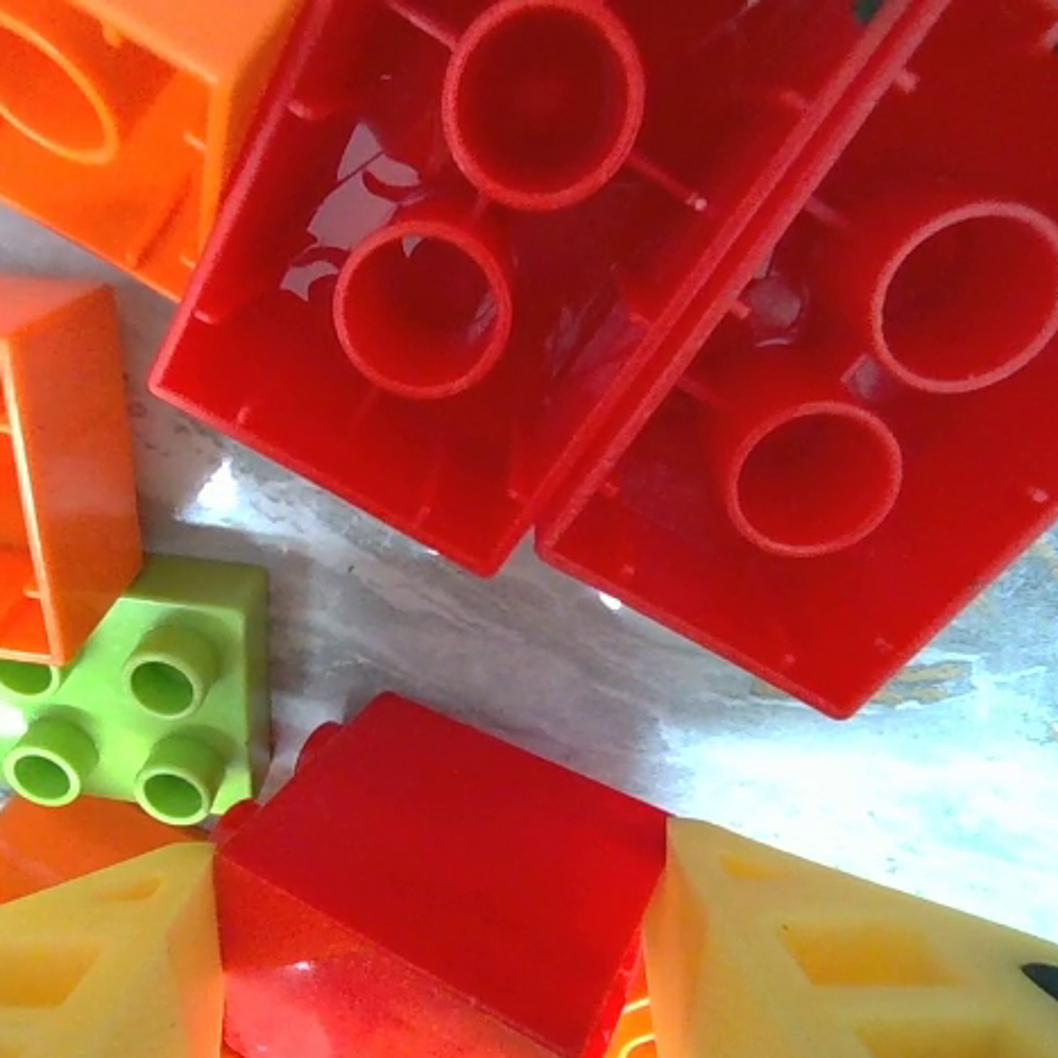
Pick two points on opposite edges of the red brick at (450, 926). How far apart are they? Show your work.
Actual size ≈ 3.9 cm
Edges: (219, 851), (622, 982)
Apparent size = sqrt((622 - 219)^2 + (982 - 851)^2) = 424 px
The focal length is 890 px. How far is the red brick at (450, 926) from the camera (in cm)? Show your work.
Depth = focal length * actual size / apparent size = 890 * 3.9 / 424 = 8.2 cm
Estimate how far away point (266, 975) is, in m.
0.087
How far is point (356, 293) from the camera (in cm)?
6.6
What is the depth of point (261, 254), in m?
0.070
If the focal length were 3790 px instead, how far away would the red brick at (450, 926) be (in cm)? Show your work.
Depth = focal length * actual size / apparent size = 3790 * 3.9 / 424 = 34.9 cm
